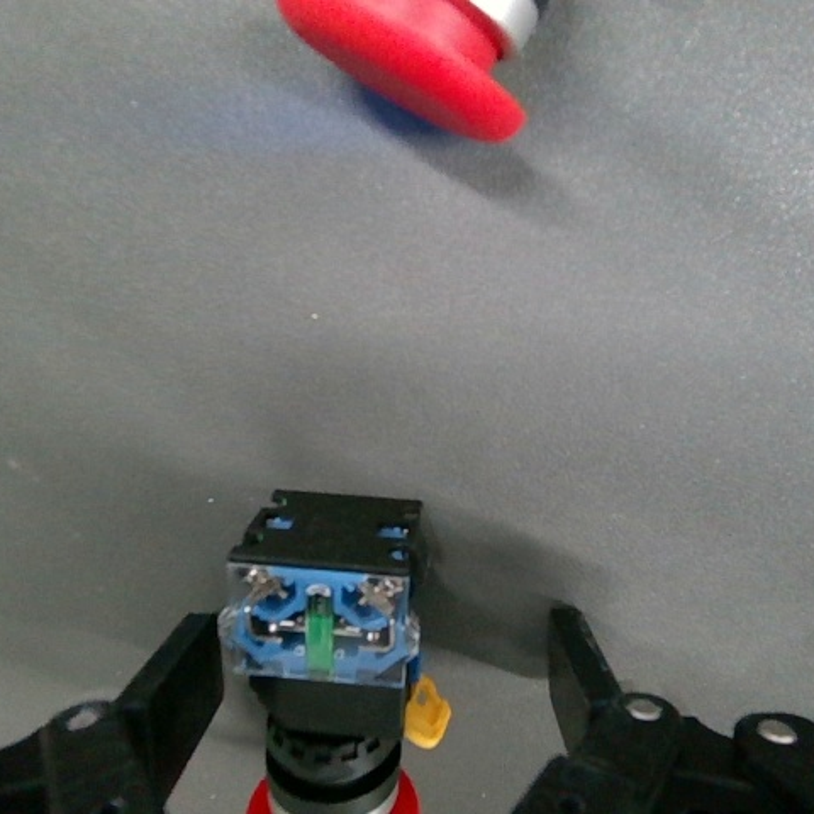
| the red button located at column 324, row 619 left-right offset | left 0.8 centimetres |
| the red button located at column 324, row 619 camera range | 11.8 centimetres |
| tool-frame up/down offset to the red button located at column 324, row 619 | up 2.9 centimetres |
